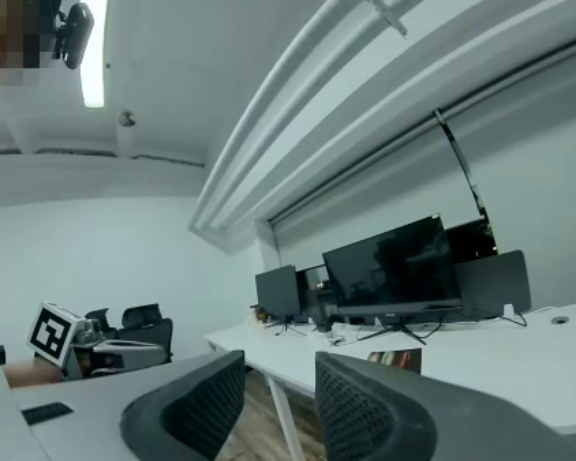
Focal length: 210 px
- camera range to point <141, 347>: 0.2 m
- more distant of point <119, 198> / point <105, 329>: point <119, 198>
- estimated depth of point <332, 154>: 1.3 m
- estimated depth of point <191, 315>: 2.1 m
